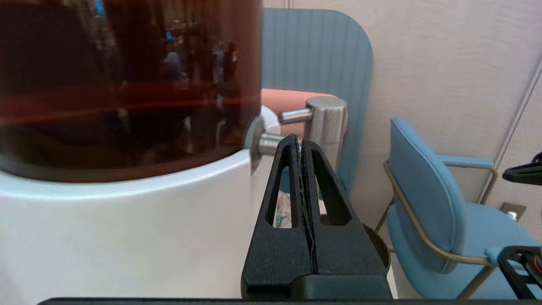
The direct distance between pixel (75, 153) and the tap @ (326, 123) works out to 146 millimeters.
Pixel (197, 60) and pixel (189, 126) are 36 millimeters apart.
Measured from the camera, the tap @ (326, 123) is 180 millimeters away.
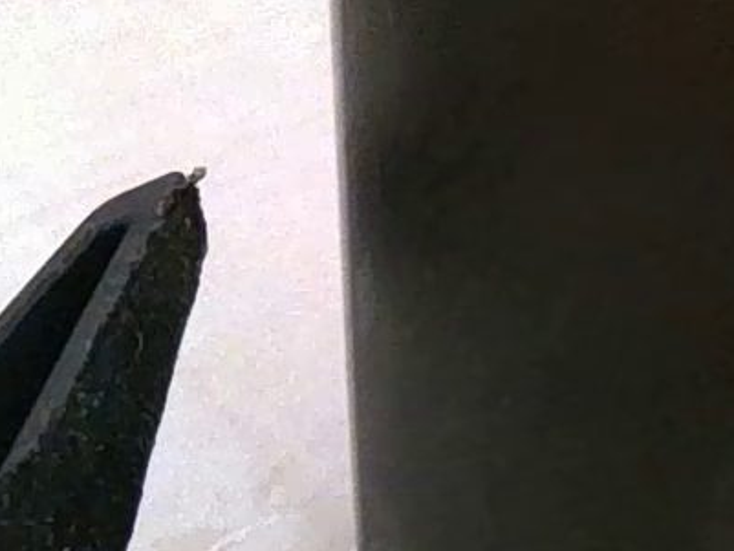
The direct distance between pixel (271, 77) and the cup @ (703, 321) works out to 179 millimeters.
Pixel (423, 528) and pixel (714, 143) are 62 millimeters apart.
Measured from the camera, the cup @ (703, 321) is 89 millimeters away.
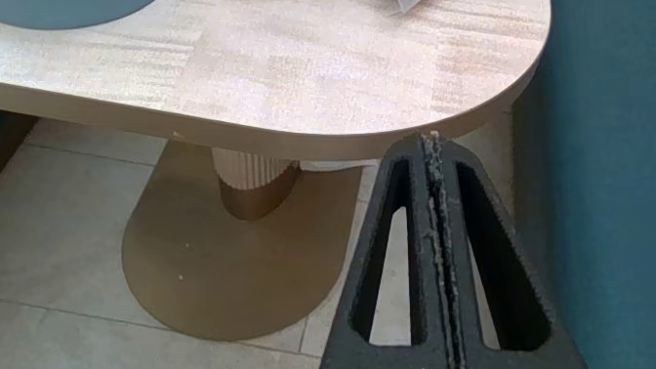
The direct distance between pixel (229, 216) and pixel (250, 301) works out to 176 millimeters.
Pixel (561, 184) and pixel (107, 34) are 568 millimeters apart.
Measured from the camera, pixel (229, 216) is 1147 millimeters away.
